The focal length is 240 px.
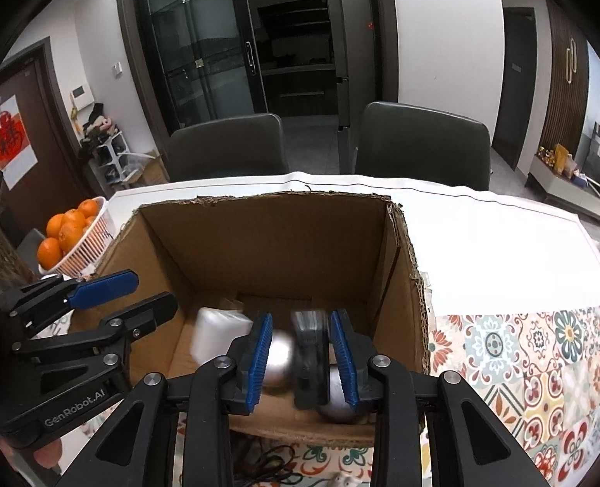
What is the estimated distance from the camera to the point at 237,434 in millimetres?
155

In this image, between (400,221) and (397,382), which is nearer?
(397,382)

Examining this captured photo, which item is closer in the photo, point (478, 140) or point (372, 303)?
point (372, 303)

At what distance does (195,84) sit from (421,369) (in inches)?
65.50

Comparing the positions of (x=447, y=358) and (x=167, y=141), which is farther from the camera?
(x=167, y=141)

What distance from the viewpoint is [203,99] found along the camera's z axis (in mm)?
1234

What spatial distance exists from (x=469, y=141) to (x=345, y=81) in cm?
97.4

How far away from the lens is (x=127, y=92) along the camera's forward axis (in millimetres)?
1065

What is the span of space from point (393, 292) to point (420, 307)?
5.3 centimetres

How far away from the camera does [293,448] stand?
0.16 meters

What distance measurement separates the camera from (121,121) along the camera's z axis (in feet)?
4.06

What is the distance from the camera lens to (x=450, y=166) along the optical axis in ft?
1.70

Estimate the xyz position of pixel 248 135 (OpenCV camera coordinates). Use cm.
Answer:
(-12.3, -26.1, 52.3)

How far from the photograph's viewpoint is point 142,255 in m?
0.20

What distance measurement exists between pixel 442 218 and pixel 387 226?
26.2 cm

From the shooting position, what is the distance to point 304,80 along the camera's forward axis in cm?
250.4

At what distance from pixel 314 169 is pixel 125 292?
1891 millimetres

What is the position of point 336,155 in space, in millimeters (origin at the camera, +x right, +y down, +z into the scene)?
(330, -805, 2048)

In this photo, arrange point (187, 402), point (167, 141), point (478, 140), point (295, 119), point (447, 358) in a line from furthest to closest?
point (295, 119)
point (167, 141)
point (478, 140)
point (447, 358)
point (187, 402)

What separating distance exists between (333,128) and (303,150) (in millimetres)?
674

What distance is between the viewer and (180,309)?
25.8 centimetres

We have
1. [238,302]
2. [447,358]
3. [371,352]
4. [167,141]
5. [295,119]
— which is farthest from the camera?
[295,119]

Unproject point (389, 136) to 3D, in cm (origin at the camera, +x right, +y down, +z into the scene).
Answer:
(23.1, -28.2, 54.6)
